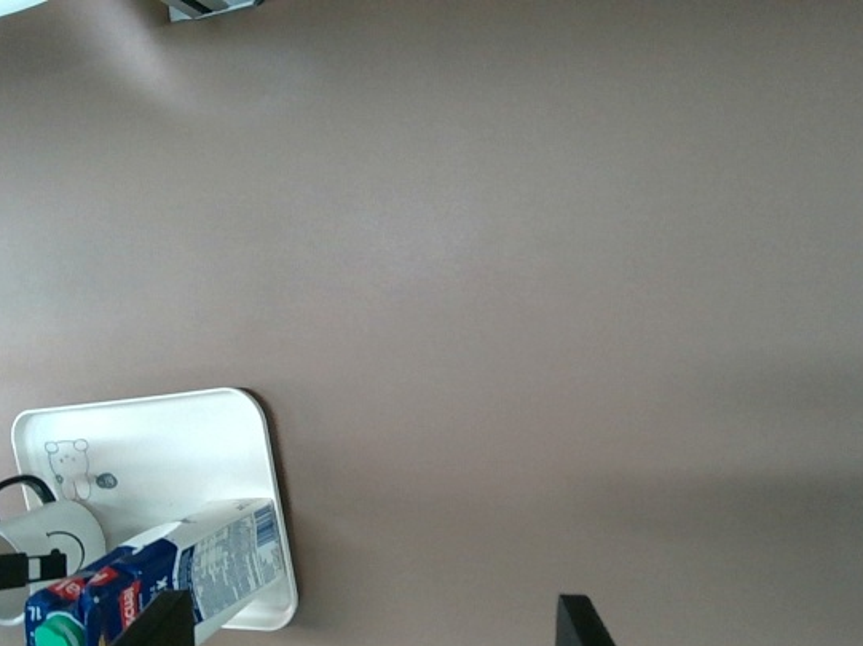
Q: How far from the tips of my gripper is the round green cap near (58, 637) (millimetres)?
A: 301mm
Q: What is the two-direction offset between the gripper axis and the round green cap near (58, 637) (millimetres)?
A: 204mm left / 113mm down
